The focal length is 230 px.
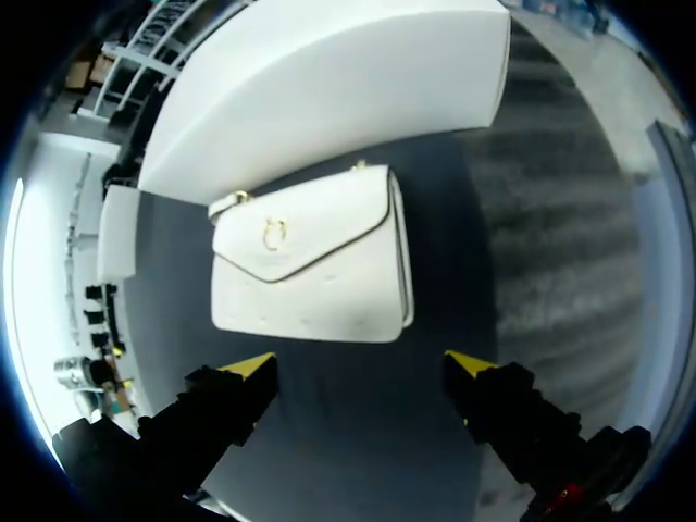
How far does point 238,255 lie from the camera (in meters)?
0.194

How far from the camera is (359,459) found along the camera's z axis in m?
0.216

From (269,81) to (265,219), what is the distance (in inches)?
4.65

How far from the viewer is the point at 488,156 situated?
0.574 feet

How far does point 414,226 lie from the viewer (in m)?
0.202

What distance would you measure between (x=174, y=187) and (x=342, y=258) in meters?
0.245

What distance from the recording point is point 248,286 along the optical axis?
7.44 inches

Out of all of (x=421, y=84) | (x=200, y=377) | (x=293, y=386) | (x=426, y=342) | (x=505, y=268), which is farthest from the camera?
(x=293, y=386)

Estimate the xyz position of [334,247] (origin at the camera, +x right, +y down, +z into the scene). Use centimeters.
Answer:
(-1.8, -1.6, 16.1)

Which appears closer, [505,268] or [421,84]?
[421,84]

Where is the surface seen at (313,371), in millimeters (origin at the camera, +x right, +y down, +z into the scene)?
(-51, 113, 237)

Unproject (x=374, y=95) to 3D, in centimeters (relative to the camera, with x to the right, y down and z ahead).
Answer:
(1.2, -14.1, 14.7)

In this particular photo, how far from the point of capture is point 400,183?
0.676ft

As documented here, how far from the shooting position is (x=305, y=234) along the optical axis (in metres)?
0.170

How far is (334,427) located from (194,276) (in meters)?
0.328

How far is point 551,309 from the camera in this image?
6.05 inches

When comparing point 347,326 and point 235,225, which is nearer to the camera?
point 347,326

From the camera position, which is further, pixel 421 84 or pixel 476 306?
pixel 476 306

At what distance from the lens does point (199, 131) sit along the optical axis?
14.0 cm

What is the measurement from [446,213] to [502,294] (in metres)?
0.088

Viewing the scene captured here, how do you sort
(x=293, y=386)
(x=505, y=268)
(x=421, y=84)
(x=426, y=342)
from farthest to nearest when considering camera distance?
(x=293, y=386), (x=426, y=342), (x=505, y=268), (x=421, y=84)

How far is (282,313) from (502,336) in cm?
19.1

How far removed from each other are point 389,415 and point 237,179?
0.325m
